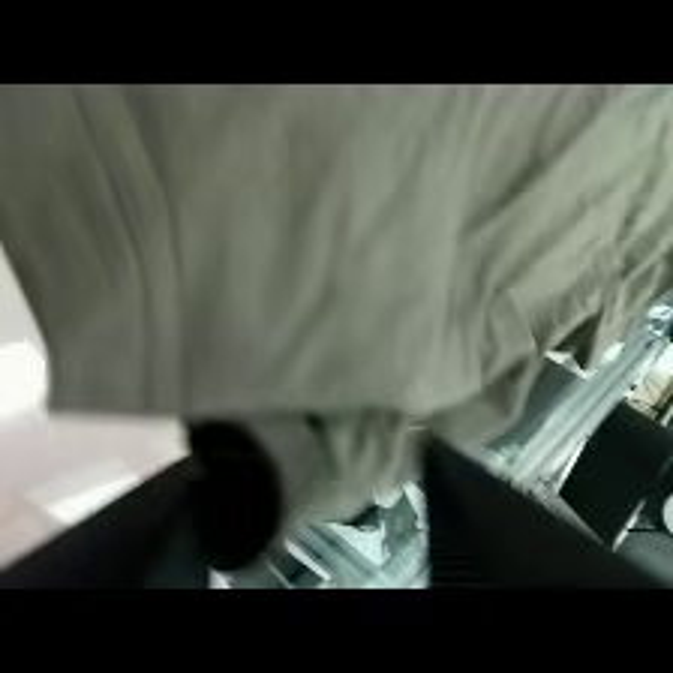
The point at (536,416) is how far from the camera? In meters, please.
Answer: Maybe 0.52 m.
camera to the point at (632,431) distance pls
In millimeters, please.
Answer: Depth: 705 mm.
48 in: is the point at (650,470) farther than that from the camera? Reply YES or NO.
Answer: NO
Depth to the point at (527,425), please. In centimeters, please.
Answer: The depth is 51 cm.
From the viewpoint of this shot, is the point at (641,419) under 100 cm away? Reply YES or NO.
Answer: YES
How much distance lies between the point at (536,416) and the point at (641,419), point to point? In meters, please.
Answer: I get 0.25 m.
